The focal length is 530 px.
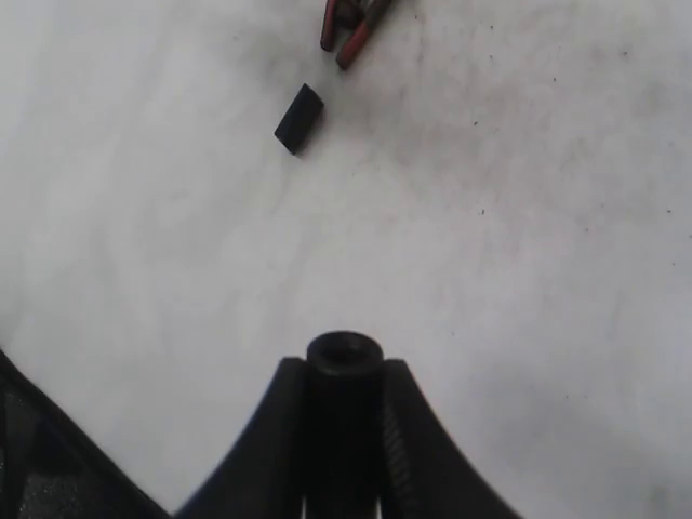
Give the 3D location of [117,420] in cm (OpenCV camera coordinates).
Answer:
(-14.8, 11.6, 33.8)

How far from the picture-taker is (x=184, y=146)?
0.346 m

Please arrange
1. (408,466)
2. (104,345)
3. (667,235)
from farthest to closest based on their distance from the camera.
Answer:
1. (104,345)
2. (667,235)
3. (408,466)

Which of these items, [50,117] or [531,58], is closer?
[531,58]

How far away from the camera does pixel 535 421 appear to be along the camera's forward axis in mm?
258

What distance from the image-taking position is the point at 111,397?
34.5 cm

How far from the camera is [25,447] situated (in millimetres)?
338

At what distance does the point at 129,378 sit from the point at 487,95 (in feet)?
0.902

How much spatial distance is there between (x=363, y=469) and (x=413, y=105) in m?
0.224

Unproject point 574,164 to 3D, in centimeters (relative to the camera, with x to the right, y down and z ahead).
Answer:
(10.8, -3.4, 26.4)

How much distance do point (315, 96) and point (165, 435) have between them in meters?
0.218

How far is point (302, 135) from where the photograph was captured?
30.8cm

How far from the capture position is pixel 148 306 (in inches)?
13.64

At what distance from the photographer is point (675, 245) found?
0.246 meters

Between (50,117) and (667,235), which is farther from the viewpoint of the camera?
(50,117)

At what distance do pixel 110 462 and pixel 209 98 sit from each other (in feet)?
0.757

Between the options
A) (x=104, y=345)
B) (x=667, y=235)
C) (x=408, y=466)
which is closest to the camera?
(x=408, y=466)

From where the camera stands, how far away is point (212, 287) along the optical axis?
32.8cm

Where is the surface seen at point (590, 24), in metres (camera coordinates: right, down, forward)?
(0.117, -0.104, 0.268)

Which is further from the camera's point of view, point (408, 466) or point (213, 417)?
point (213, 417)

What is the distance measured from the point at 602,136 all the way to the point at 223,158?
0.214m

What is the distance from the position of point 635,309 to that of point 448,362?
9.1 centimetres

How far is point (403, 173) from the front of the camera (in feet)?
0.968
